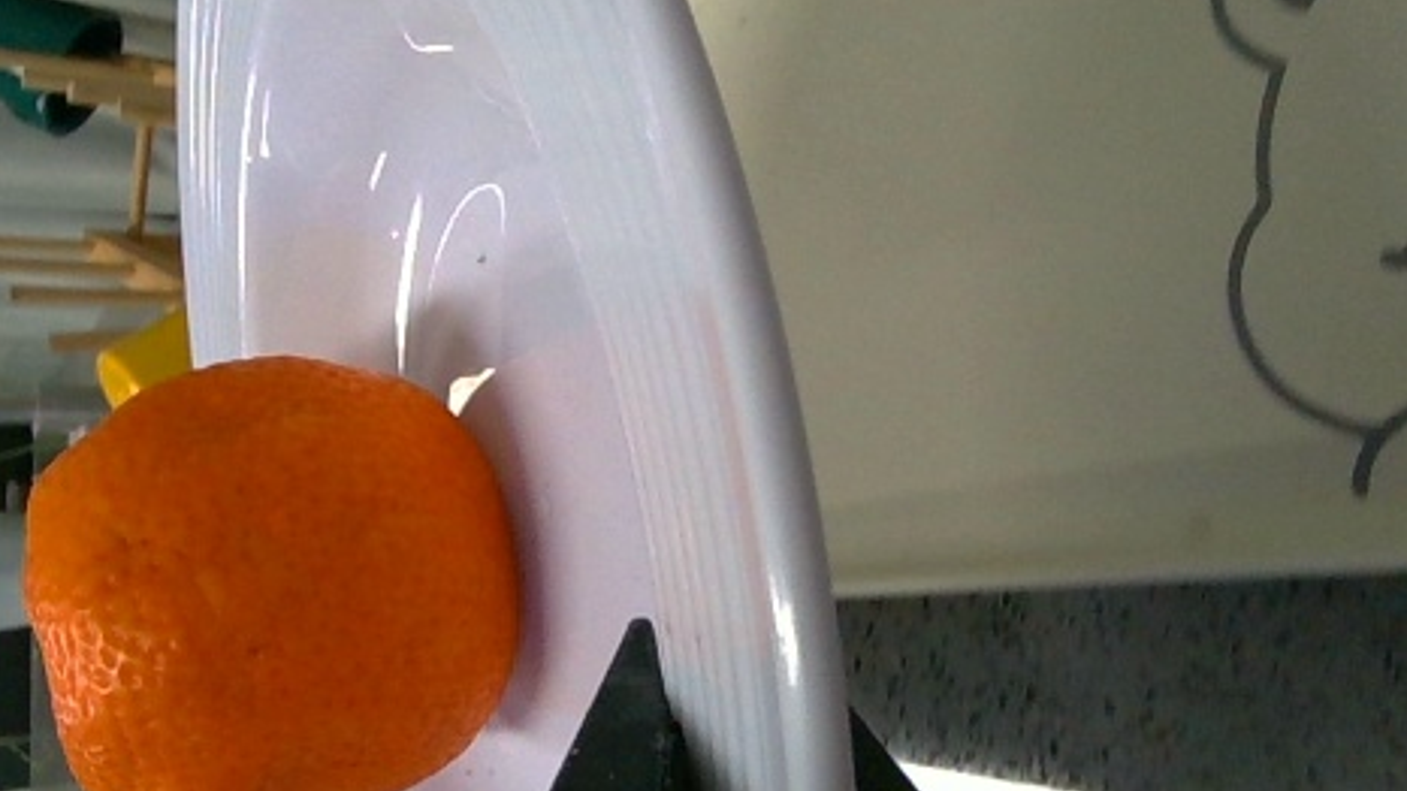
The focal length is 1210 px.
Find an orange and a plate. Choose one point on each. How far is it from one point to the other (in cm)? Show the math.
Orange: at (276, 572), depth ≈ 15.0 cm
Plate: at (463, 173), depth ≈ 17.1 cm
Offset in the image plane ≈ 5.7 cm
Depth offset = 17.1 - 15.0 = 2.1 cm
Total distance = √(offset in the image plane² + depth offset²) = √(5.7² + 2.1²) = 6.1 cm
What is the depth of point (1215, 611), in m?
0.193
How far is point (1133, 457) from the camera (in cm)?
20.3
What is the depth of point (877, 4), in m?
0.263
